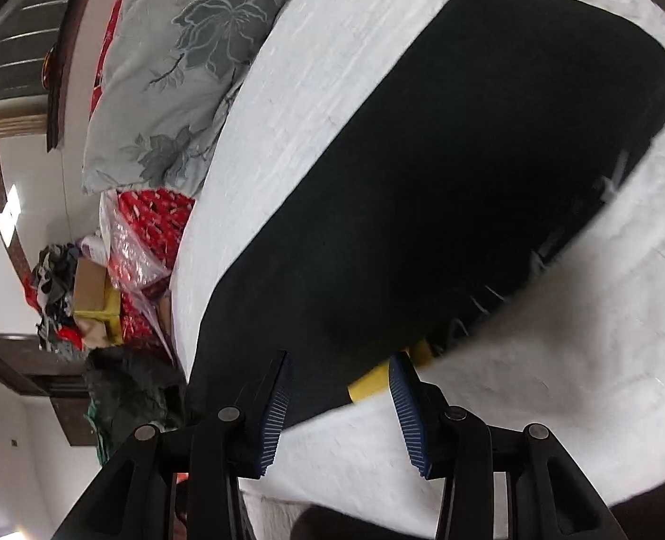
grey floral pillow pixel: column 179, row 62
